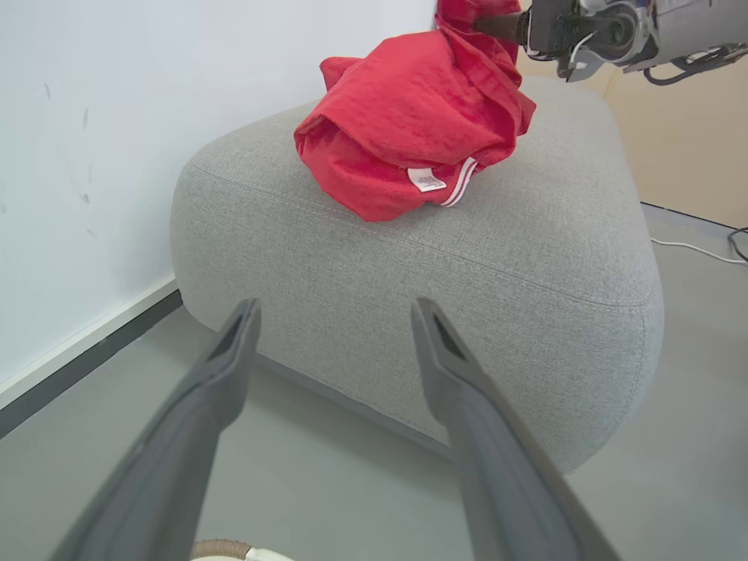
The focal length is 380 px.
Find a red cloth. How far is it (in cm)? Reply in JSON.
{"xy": [417, 119], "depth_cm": 30.6}
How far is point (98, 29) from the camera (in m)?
0.408
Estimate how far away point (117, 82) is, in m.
0.451
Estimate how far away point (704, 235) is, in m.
1.136
